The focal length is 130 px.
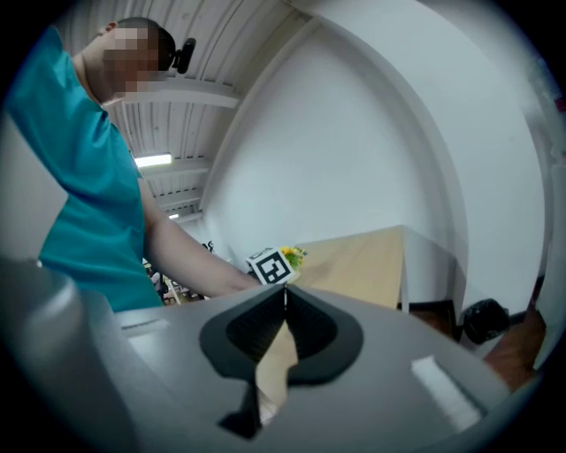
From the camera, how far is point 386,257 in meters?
0.451

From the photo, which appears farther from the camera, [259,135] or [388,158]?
[259,135]

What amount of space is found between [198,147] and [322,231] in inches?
105.60

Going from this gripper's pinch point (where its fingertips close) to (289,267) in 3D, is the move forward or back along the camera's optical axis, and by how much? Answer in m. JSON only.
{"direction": "forward", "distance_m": 0.142}

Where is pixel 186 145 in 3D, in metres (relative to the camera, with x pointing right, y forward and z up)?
(-1.774, 1.907, 1.407)

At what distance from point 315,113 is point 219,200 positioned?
8.542 feet

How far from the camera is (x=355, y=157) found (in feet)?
2.596

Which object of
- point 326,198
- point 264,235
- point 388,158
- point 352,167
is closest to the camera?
point 388,158

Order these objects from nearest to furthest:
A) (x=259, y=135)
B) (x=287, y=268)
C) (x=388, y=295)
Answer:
(x=287, y=268) < (x=388, y=295) < (x=259, y=135)

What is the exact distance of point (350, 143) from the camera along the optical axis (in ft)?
2.559

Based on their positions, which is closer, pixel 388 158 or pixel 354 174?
pixel 388 158

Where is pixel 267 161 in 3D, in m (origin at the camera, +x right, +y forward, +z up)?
(-0.183, 1.402, 0.684)

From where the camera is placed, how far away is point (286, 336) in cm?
30.4

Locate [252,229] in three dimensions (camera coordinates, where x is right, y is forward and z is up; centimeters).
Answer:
(-48.9, 204.1, -10.0)

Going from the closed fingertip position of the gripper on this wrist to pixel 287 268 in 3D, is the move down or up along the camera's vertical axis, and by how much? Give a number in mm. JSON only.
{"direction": "down", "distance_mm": 33}

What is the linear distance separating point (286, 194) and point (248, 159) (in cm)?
78.8

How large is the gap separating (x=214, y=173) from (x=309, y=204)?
2.508 m

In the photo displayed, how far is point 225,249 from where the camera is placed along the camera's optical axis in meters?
3.520

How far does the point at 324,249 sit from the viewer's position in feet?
2.918

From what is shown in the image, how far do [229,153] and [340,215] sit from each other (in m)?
1.987

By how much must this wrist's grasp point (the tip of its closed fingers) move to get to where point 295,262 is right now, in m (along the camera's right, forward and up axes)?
(0.059, 0.473, -0.121)

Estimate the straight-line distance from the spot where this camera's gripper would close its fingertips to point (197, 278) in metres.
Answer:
0.204

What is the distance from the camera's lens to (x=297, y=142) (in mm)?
1067

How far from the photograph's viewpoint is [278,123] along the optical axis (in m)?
1.145

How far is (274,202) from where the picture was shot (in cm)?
149.7

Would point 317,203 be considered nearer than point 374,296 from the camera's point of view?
No

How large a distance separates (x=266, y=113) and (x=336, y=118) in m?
0.830
